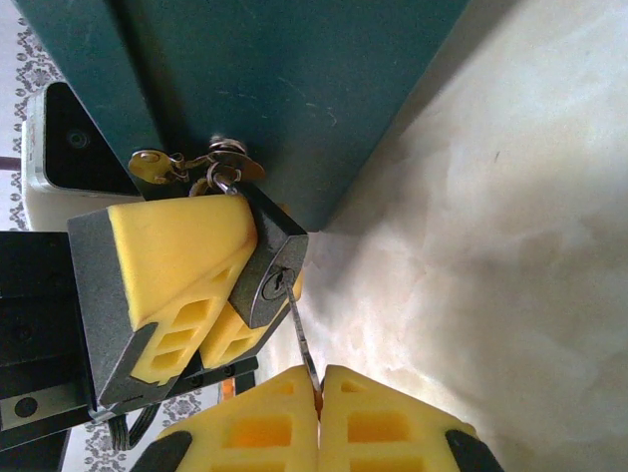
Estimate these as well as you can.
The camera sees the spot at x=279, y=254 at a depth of 4.0 in.
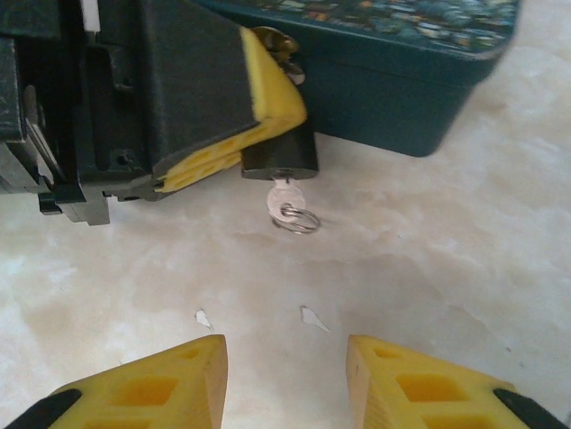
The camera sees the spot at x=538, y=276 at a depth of 6.5 in.
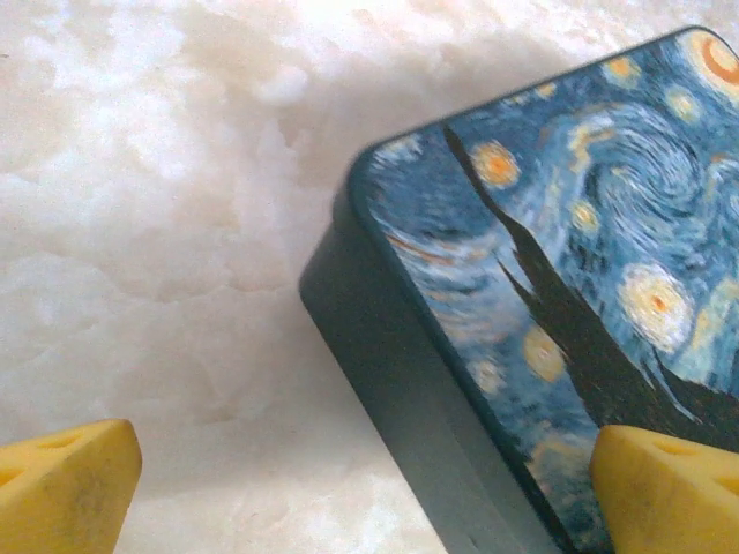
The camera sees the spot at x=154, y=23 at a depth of 7.2 in.
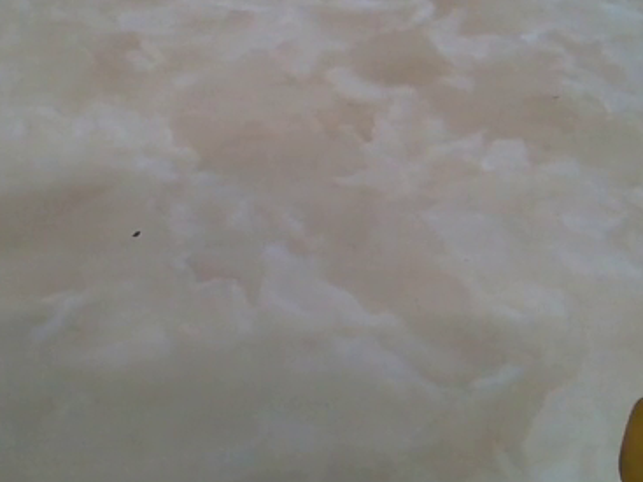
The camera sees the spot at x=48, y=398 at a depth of 6.8 in.
